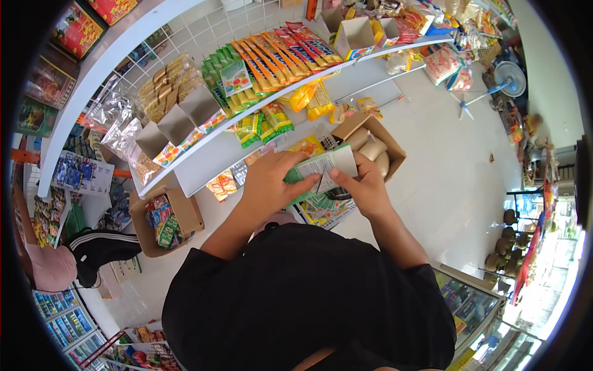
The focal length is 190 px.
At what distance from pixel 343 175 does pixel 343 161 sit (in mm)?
26

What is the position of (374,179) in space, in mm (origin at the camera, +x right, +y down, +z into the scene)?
(111, -6, 271)

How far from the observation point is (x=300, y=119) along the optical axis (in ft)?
2.774

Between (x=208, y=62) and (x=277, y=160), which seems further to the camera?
(x=208, y=62)

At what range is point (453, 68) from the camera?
1.268 metres

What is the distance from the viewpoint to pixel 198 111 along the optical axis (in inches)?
17.34

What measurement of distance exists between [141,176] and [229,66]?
0.432 metres

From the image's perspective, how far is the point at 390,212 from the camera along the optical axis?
0.919 ft

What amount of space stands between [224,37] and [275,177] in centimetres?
56.5

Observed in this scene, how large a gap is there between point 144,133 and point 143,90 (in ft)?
0.586

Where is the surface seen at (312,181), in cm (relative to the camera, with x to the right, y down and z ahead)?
(1.9, -0.3, 30.0)

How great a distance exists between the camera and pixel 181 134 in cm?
45.9

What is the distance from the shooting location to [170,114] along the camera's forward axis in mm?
378

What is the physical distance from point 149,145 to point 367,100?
1.377 meters

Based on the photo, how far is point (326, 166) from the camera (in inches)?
11.31

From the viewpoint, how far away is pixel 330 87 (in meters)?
1.369

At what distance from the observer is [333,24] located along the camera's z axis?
1.551 ft

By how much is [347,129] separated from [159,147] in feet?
2.484

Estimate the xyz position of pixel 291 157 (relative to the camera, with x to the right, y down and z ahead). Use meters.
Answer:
(-0.013, -0.038, 0.279)
